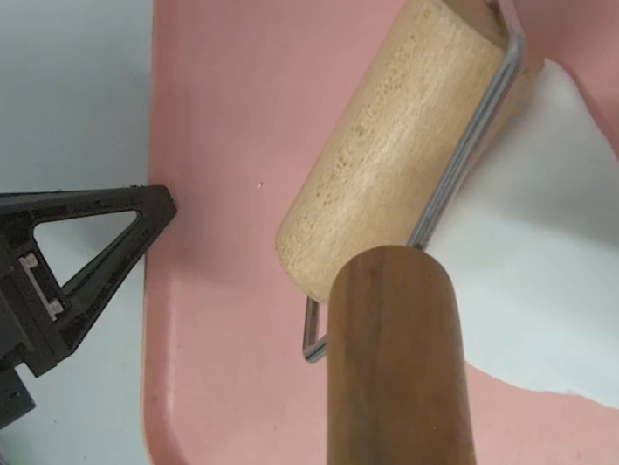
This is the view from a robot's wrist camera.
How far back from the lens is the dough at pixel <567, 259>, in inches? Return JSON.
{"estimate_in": 6.6}
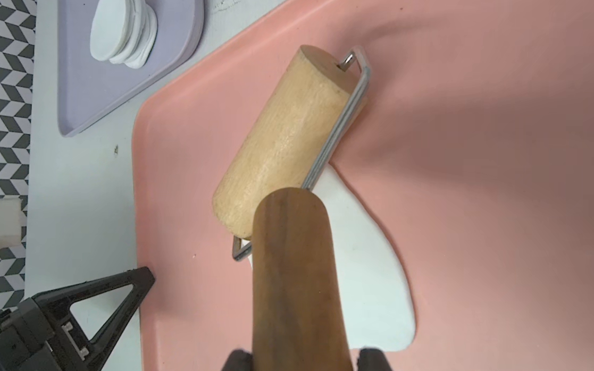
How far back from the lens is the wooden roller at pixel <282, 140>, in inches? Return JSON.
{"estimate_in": 6.7}
